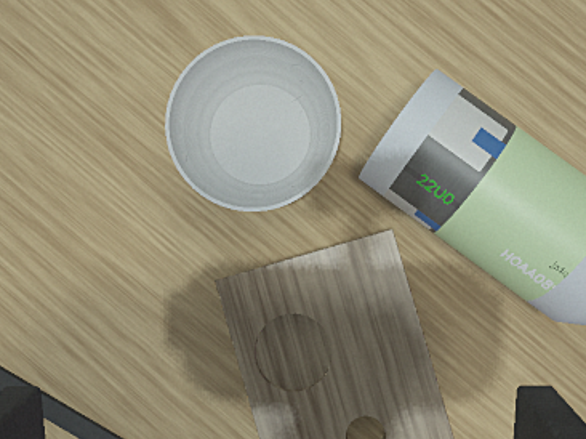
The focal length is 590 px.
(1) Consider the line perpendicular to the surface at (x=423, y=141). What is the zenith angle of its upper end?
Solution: 12 deg
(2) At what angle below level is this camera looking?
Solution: 84 deg
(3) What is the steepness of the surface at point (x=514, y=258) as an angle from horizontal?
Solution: 47 deg
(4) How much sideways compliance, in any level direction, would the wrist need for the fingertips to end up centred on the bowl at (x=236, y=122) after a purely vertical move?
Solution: 11 cm
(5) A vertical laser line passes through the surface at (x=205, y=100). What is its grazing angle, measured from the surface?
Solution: 40 deg
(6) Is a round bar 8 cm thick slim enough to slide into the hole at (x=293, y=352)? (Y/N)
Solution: N
